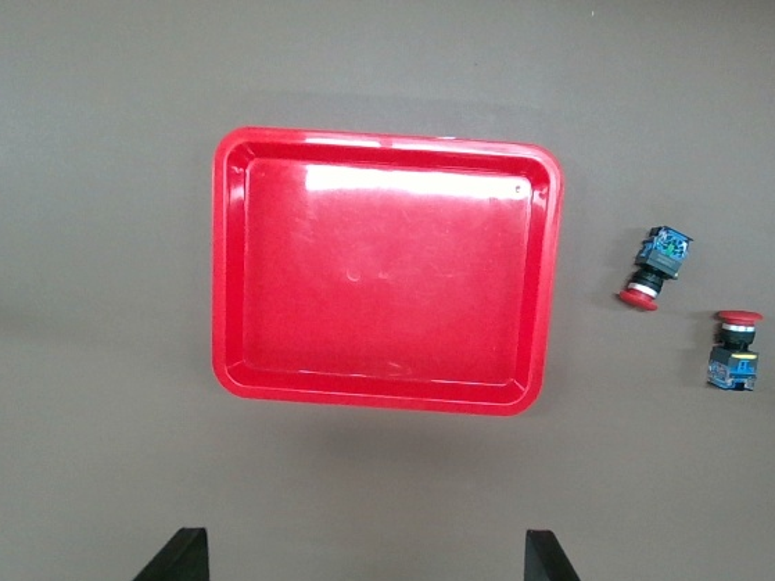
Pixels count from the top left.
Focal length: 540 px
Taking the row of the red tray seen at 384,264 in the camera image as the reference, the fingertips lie below it.
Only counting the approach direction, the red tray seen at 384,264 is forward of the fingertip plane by 392 mm.
